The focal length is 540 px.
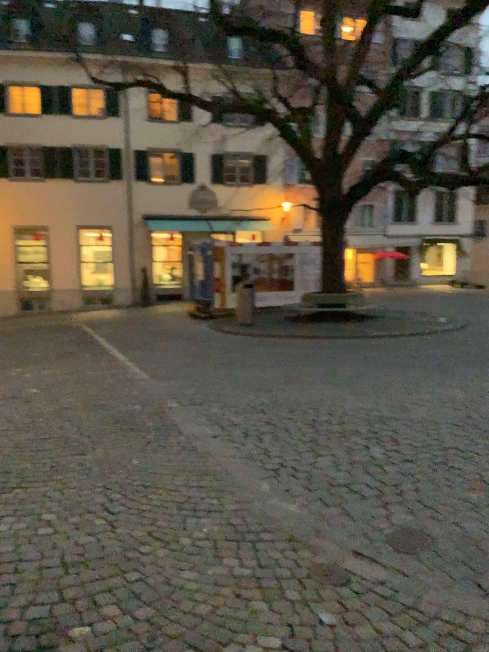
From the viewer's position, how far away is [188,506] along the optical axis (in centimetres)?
354

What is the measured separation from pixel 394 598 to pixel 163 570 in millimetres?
1143

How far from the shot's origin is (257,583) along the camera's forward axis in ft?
8.79

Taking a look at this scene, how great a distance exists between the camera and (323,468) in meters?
4.22

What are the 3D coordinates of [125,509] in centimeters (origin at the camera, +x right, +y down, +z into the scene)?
(-75, 121, 345)

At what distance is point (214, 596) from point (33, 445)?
2.70m

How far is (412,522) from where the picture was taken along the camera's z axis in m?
3.33

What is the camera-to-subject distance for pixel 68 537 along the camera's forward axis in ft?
10.00

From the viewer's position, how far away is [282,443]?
4812mm

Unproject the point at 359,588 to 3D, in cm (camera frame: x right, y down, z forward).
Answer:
(57, 133, 268)

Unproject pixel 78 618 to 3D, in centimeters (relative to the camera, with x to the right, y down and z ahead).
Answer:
(-70, 128, 231)

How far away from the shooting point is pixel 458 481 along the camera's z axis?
12.7 feet

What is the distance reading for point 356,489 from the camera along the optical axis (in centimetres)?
383

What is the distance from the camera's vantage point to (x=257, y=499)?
3699mm
